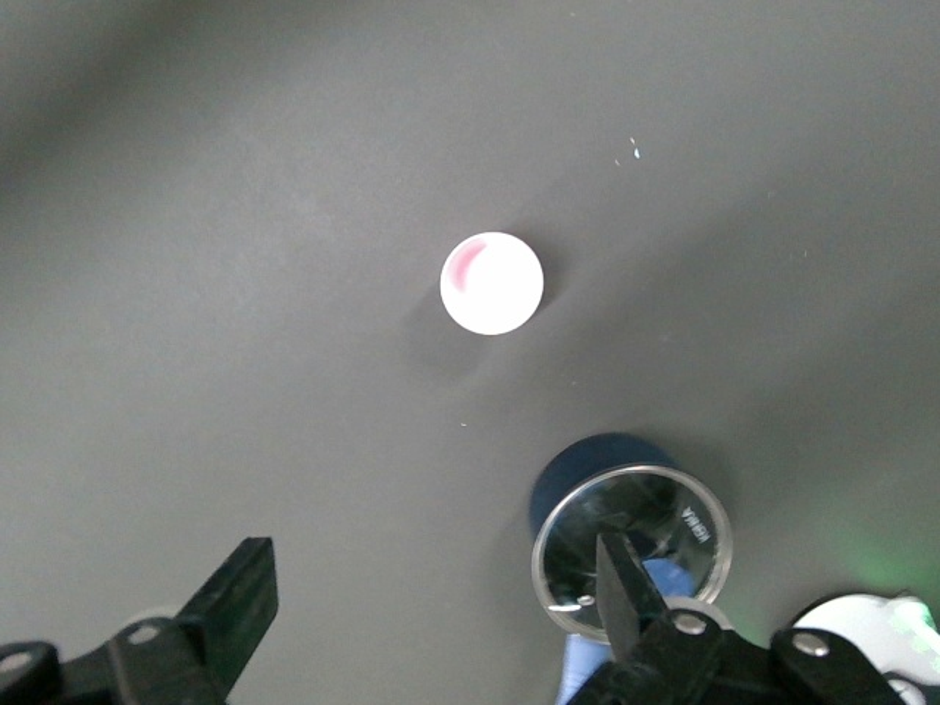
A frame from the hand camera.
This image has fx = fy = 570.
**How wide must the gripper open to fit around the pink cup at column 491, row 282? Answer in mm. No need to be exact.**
78

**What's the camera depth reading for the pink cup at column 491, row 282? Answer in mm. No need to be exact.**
430

